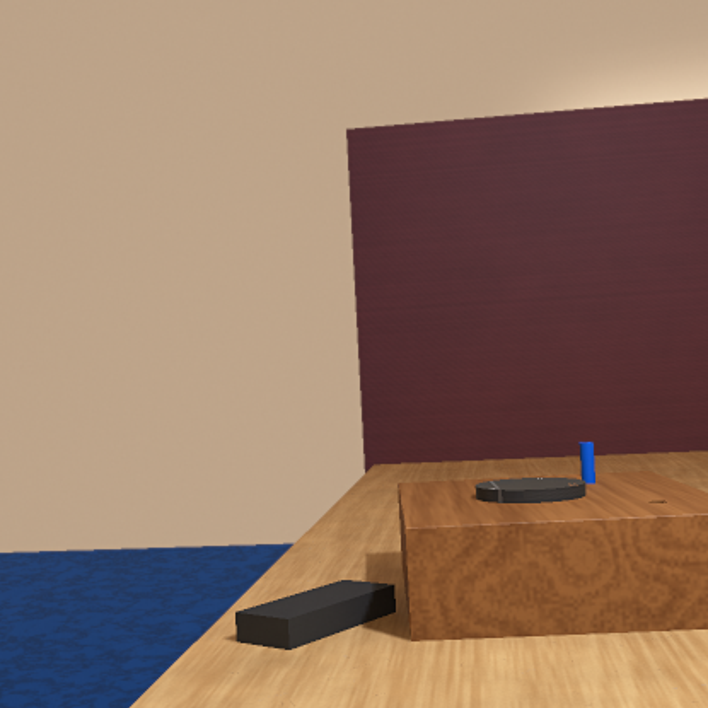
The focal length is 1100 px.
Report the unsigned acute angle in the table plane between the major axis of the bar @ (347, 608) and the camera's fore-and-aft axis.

~37°.

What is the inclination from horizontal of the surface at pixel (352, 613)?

~90°.

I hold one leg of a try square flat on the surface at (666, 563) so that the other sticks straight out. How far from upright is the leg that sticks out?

~90°.

